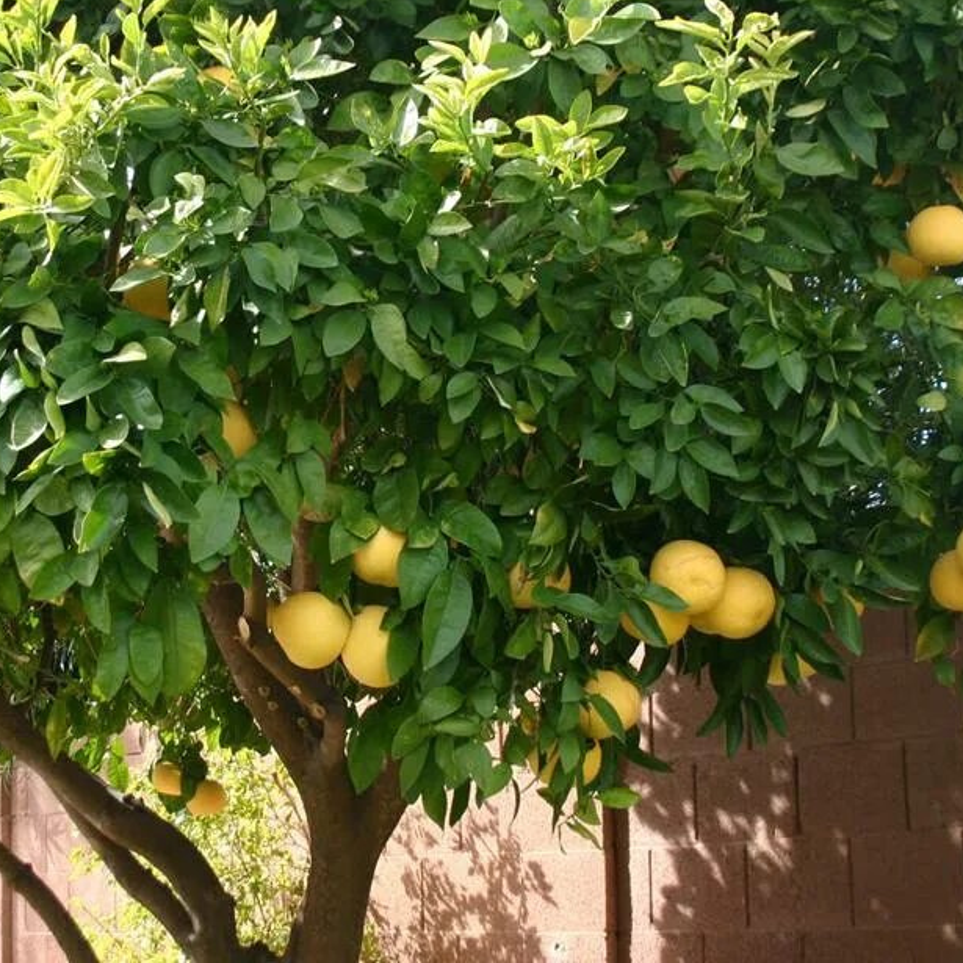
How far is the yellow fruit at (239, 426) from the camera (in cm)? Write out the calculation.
Endpoints: (225, 405), (248, 452)
Real size: about 8.3 cm
Size in pixels = sqrt((248 - 225)^2 + (452 - 405)^2) = 52 px
Focal length: about 2100 px
Depth = focal length * real size / size in pixels = 2100 * 8.3 / 52 = 335.2 cm
